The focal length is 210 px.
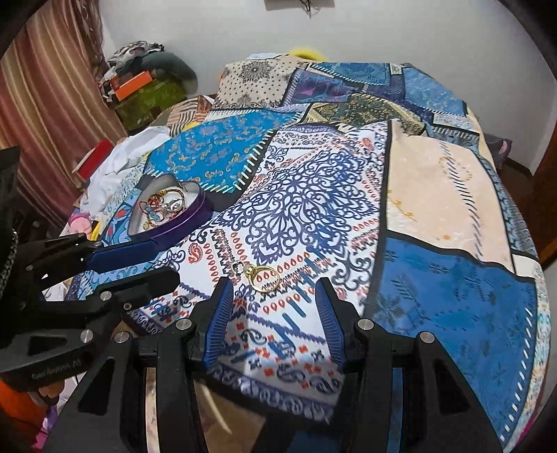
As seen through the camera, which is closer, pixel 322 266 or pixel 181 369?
pixel 181 369

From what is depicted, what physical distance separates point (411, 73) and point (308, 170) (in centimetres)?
66.5

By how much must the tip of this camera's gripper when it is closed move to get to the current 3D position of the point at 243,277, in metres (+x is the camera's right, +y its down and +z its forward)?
(-0.020, -0.004, 0.016)

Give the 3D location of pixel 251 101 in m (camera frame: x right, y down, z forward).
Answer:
(-0.054, -0.348, 0.503)

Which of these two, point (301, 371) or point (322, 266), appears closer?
point (301, 371)

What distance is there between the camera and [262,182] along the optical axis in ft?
0.812

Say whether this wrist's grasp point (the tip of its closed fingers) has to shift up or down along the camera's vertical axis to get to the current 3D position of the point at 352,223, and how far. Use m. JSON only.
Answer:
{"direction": "up", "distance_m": 0.042}

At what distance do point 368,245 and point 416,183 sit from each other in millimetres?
109

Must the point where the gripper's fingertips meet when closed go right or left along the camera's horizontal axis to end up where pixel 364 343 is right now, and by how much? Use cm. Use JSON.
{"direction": "right", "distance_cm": 3.4}

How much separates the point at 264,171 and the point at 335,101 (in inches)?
10.33

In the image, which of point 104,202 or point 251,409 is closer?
point 251,409

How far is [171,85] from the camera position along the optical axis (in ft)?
4.186

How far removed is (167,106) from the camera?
1326 millimetres

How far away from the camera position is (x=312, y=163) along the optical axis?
0.618 ft

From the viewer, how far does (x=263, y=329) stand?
0.117m

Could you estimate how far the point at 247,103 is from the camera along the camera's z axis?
507 millimetres

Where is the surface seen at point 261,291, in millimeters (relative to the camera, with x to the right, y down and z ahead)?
(-6, 40, 136)

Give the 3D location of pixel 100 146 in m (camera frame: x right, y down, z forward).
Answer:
(-0.977, -0.477, 0.867)

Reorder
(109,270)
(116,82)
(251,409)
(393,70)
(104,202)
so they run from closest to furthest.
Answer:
(251,409) < (109,270) < (393,70) < (104,202) < (116,82)

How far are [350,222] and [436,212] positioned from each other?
0.092 meters

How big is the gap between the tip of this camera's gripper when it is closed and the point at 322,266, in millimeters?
36

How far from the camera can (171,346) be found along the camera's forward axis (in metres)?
0.062

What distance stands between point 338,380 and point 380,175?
0.176m

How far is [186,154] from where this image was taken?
0.318 meters

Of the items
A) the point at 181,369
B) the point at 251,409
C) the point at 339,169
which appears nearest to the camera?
the point at 181,369

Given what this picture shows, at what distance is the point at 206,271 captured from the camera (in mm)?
154

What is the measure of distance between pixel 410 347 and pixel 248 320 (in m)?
0.092
